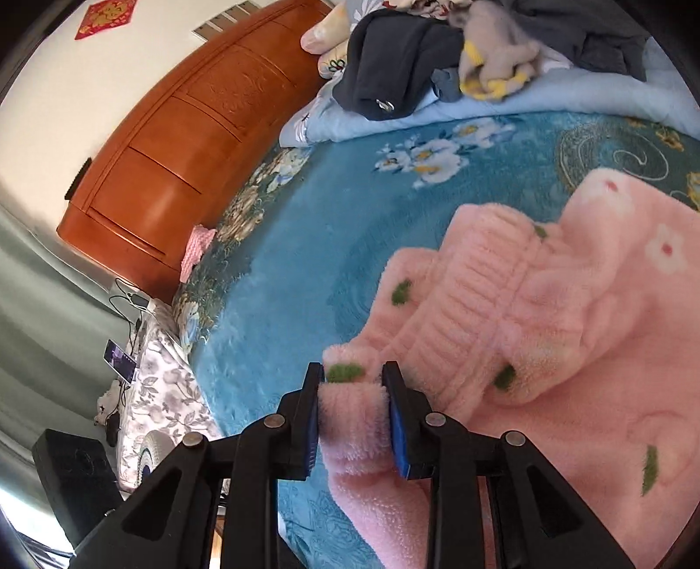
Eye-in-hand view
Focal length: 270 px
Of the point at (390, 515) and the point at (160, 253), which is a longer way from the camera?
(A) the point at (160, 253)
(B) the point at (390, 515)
(A) the point at (160, 253)

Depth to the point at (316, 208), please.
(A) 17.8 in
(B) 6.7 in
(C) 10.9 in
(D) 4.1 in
(A) 17.8 in

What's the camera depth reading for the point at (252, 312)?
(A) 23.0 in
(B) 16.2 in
(B) 16.2 in

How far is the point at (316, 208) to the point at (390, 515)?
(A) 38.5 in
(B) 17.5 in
(B) 17.5 in

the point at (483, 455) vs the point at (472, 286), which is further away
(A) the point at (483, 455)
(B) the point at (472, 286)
(B) the point at (472, 286)

